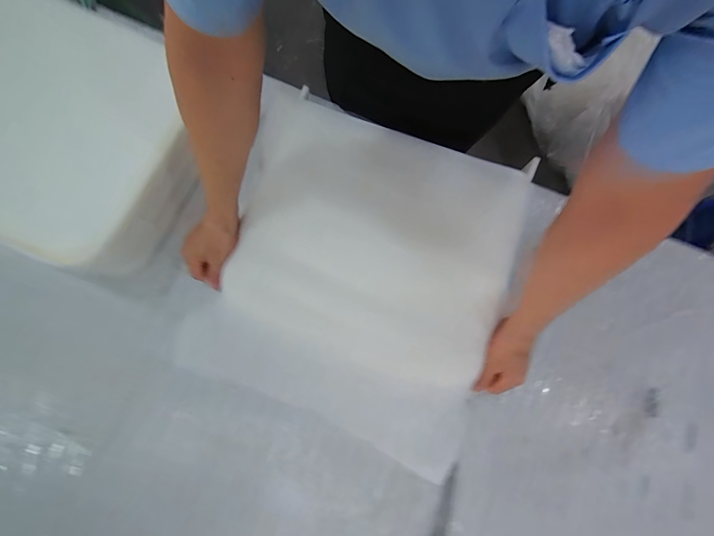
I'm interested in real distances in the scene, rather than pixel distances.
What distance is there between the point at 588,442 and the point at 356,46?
80.7cm

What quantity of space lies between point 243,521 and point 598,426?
616 millimetres

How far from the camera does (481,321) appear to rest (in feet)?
1.705

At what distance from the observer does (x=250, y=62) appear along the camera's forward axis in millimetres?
377

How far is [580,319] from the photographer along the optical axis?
60.1 centimetres

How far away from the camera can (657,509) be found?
533mm

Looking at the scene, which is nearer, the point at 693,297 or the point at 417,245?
the point at 417,245

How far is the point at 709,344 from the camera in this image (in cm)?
61.1

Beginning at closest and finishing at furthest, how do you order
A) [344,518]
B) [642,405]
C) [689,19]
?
1. [689,19]
2. [344,518]
3. [642,405]

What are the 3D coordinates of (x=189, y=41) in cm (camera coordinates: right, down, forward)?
(-17.7, -24.0, 34.2)

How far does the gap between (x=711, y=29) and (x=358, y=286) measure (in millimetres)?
456

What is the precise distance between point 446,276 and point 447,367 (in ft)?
0.482

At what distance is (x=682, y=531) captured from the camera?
1.727 feet

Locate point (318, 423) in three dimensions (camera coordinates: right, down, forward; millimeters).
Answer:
(-65, 258, 538)

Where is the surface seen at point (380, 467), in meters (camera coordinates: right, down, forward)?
(0.038, 0.326, 0.527)

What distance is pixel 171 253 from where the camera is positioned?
61.0 centimetres

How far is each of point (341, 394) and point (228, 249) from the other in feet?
1.004

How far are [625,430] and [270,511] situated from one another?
61.8 cm

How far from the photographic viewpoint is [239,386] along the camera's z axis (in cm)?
54.2

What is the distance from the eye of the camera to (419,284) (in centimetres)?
54.8

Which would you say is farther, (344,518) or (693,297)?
(693,297)

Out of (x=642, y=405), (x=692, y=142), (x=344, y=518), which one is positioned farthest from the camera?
(x=642, y=405)
